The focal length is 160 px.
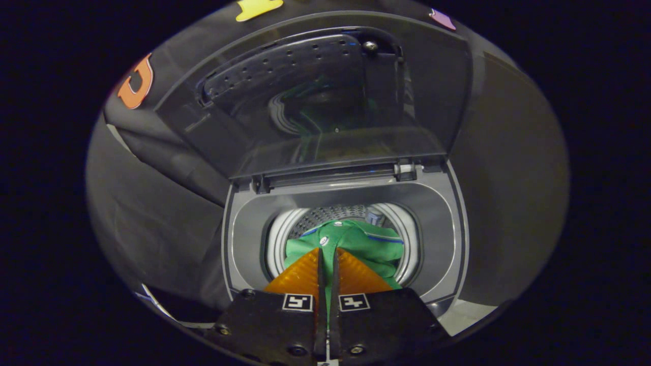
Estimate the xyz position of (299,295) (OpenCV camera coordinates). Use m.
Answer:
(-0.016, 0.066, 0.066)

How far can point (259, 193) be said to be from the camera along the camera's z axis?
22.3 centimetres

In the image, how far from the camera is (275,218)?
28.1cm

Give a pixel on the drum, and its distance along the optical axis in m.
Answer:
(333, 213), 0.257 m

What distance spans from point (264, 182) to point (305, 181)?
0.202ft

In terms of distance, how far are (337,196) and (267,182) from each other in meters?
0.102

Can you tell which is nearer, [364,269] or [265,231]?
[364,269]

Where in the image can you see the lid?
[325, 101]

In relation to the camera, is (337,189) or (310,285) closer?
(310,285)

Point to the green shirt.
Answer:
(363, 241)

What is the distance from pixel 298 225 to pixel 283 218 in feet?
0.105

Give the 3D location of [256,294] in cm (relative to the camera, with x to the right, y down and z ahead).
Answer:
(-3.9, 6.6, 6.0)

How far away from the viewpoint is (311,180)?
21.5 centimetres

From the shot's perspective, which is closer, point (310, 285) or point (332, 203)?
point (310, 285)

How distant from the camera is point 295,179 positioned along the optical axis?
0.220 meters

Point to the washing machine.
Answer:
(244, 239)

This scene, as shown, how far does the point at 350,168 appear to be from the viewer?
203 mm

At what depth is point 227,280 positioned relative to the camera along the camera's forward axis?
0.180 m

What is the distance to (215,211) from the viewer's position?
0.544 metres

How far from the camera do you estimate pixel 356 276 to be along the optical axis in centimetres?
9.3

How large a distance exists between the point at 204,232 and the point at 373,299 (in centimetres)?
68.3
